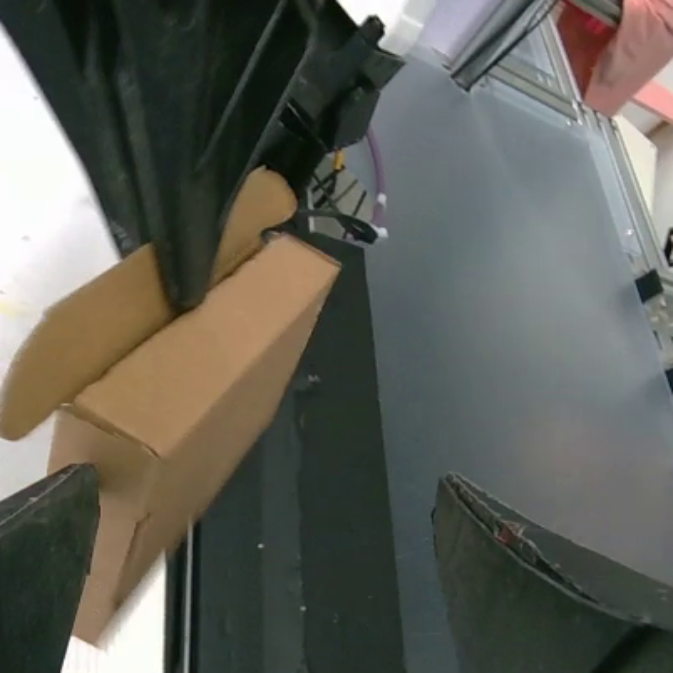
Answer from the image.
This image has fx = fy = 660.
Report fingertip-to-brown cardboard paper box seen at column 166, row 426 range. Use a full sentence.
The separation between the fingertips and the brown cardboard paper box seen at column 166, row 426 measures 26 mm.
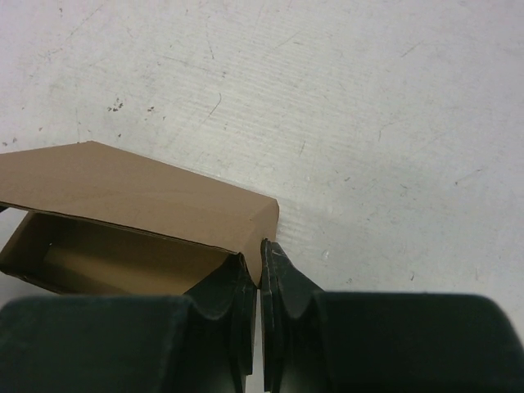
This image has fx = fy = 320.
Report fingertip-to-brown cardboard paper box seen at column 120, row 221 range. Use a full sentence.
The separation between the fingertips and the brown cardboard paper box measures 58 mm.
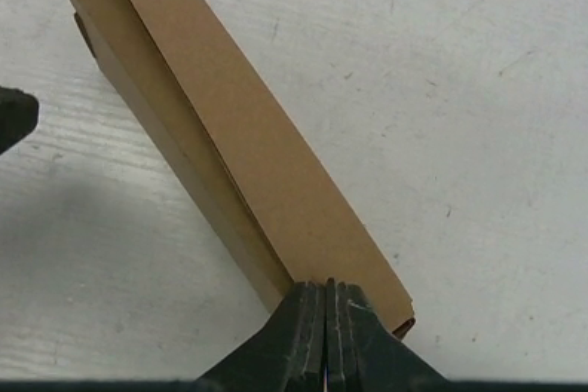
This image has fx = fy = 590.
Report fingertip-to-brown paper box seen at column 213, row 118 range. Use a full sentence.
The separation between the fingertips and the brown paper box measures 47 mm.
